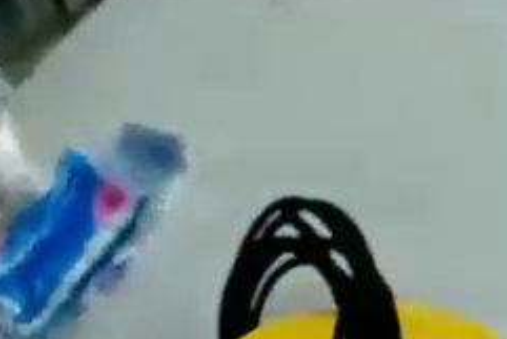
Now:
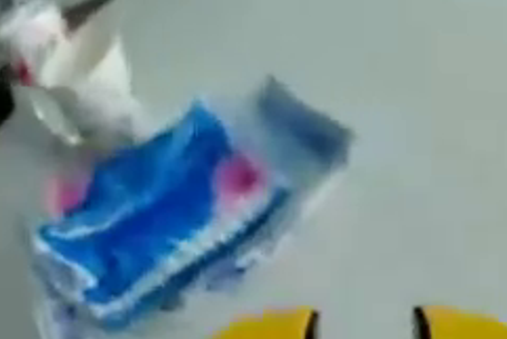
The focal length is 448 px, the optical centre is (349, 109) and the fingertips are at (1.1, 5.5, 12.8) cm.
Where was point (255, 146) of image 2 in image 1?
[117, 172]
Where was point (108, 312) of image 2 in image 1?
[32, 329]
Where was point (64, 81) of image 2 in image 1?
out of view
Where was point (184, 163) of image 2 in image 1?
[66, 197]
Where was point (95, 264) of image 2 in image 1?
[19, 295]
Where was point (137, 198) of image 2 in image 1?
[38, 233]
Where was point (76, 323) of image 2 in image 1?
out of view
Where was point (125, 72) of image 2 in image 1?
[16, 140]
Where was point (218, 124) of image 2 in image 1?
[85, 161]
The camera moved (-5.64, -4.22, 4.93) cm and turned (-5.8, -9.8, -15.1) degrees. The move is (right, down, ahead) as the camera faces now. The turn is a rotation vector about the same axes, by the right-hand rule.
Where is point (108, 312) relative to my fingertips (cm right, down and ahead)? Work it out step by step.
Match in image 1: (32, 329)
Lens distortion: significant, but it mostly cancels in the depth
Without the rotation = (32, 329) rotated by (5.8, 9.8, 15.1) degrees = (109, 189)
Parallax in y = 189 - 312 = -123 px
Pixels from centre = 189 - 109 = 80 px
Depth = (focal length * move down - pixels from centre * move ahead) / parallax = (448 * (-4.22) - 80 * 4.93) / (-123) = (-1890.56 - 394.4) / (-123) = -2284.96 / (-123) = 18.6 cm
Right of the camera: about -12.3 cm
Down from the camera: about 10.4 cm
Offset = (right, down, depth) - fingertips = (-12.3, 10.4, 18.6) - (1.1, 5.5, 12.8) = (-13.4, 4.9, 5.8) cm
If I closed now, would that point be between the fingertips? no
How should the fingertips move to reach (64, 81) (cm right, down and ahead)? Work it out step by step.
Match in image 1: out of view, so can't triangulate
Depth: about 26.5 cm
Right of the camera: about -19.8 cm
Down from the camera: about -1.9 cm
Offset = (right, down, depth) - fingertips = (-19.8, -1.9, 26.5) - (1.1, 5.5, 12.8) = (-20.9, -7.4, 13.7) cm
If I closed now, would that point be between the fingertips? no
